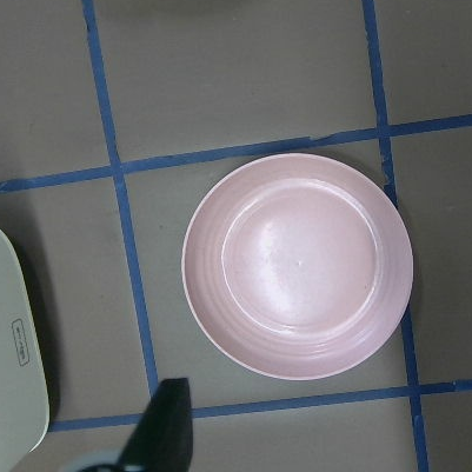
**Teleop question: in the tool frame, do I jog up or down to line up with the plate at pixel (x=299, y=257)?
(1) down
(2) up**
1

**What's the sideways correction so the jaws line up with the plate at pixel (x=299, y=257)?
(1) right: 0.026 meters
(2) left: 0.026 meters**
2

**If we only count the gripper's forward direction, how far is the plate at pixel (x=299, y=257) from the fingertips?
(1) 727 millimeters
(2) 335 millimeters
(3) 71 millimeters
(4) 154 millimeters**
2

